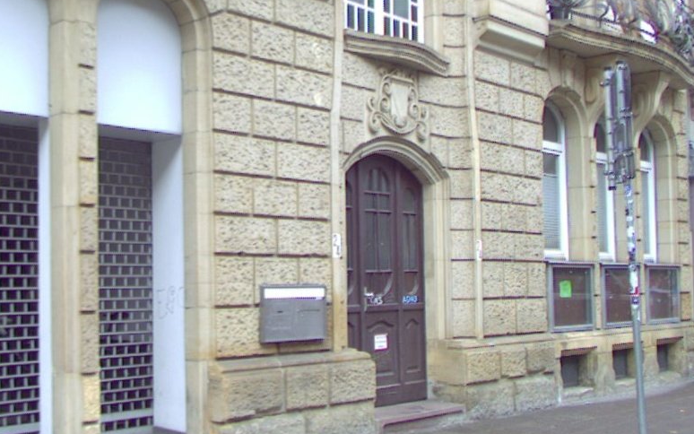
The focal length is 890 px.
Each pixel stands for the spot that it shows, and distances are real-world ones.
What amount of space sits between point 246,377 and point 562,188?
6.56 metres

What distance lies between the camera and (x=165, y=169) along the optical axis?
7245mm

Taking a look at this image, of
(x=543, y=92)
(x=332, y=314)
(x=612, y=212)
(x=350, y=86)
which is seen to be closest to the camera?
(x=332, y=314)

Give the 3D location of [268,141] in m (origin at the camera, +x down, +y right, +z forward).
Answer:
(-0.60, -0.66, 7.40)

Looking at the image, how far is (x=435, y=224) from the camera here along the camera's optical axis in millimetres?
9778

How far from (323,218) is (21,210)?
2719 millimetres

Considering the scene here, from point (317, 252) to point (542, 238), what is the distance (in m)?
3.98

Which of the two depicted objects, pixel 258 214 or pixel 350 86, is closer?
pixel 258 214

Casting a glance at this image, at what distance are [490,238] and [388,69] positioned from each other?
2220 mm

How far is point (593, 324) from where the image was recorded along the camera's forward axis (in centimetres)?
1187

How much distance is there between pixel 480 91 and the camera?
10.1 metres

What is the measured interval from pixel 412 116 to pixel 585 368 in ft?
14.5

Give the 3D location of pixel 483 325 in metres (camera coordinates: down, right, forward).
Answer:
(1.11, 1.39, 9.87)

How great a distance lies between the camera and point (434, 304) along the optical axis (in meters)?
9.74

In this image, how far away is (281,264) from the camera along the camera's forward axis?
7.41 m

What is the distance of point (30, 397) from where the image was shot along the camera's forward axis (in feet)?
20.5

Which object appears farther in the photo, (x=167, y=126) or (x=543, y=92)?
(x=543, y=92)

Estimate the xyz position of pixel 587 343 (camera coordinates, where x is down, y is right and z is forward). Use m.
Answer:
(1.50, 2.82, 11.58)

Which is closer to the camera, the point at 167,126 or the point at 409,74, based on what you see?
the point at 167,126

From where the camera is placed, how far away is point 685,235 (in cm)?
1445

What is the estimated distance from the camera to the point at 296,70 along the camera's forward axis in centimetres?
772

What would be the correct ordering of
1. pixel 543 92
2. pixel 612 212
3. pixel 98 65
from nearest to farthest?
pixel 98 65 < pixel 543 92 < pixel 612 212

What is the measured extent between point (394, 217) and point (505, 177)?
1.61 m
